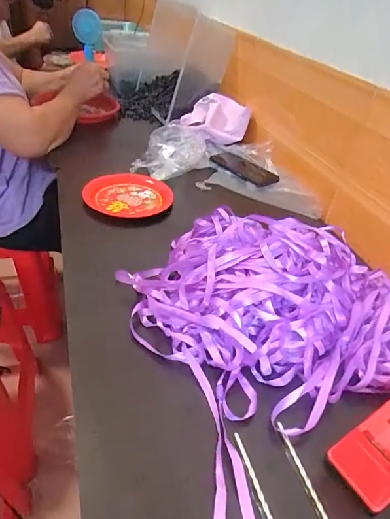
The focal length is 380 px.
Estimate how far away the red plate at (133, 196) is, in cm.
74.9
